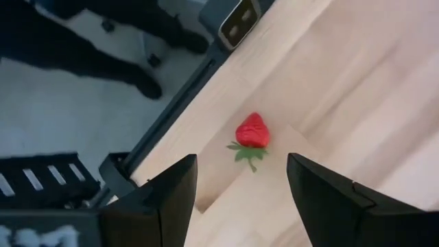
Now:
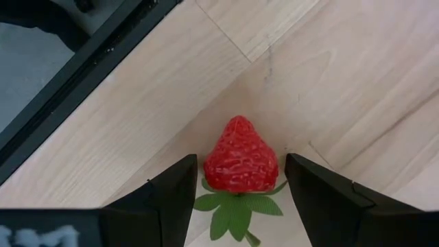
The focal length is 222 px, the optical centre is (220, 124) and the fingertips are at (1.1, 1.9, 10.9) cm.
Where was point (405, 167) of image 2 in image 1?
[343, 130]
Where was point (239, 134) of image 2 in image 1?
[253, 119]
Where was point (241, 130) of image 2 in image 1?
[254, 117]
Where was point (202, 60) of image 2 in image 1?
[232, 90]
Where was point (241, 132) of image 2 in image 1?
[253, 118]
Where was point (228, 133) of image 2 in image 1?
[247, 118]
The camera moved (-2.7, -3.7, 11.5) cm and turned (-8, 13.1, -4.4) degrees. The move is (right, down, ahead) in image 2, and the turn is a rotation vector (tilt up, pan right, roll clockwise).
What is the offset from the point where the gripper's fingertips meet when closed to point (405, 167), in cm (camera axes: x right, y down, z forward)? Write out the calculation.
Match in image 1: (343, 130)
Lens distortion: small
Without the rotation = (343, 130) rotated by (8, -13.1, 4.4) degrees = (284, 106)
Disparity in x = 284 - 405 = -121 px
Pixels from centre = 284 - 220 = 64 px
Depth = (focal length * move right - pixels from centre * move ahead) / disparity = (222 * (-2.7) - 64 * 11.5) / (-121) = (-599.4 - 736) / (-121) = -1335.4 / (-121) = 11.0 cm
Right of the camera ~ 9.3 cm
Down from the camera ~ 2.2 cm
Offset = (right, down, depth) - fingertips = (9.3, 2.2, 11.0) - (1.1, 1.9, 10.9) = (8.2, 0.3, 0.1) cm
Between the fingers? no
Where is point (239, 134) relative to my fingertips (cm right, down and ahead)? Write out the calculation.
Match in image 1: (253, 119)
Lens distortion: small
Without the rotation = (253, 119) rotated by (8, -13.1, 4.4) degrees = (204, 88)
Disparity in y = 88 - 134 = -46 px
Pixels from centre = 88 - 124 = -36 px
Depth = (focal length * move down - pixels from centre * move ahead) / disparity = (222 * (-3.7) - (-36) * 11.5) / (-46) = (-821.4 - (-414)) / (-46) = -407.4 / (-46) = 8.9 cm
Right of the camera = (x - centre x) * depth / focal length = (239 - 220) * 8.9 / 222 = 0.8 cm
Down from the camera = (y - centre y) * depth / focal length = (134 - 124) * 8.9 / 222 = 0.4 cm
Offset = (right, down, depth) - fingertips = (0.8, 0.4, 8.9) - (1.1, 1.9, 10.9) = (-0.3, -1.5, -2.0) cm
Between the fingers? no
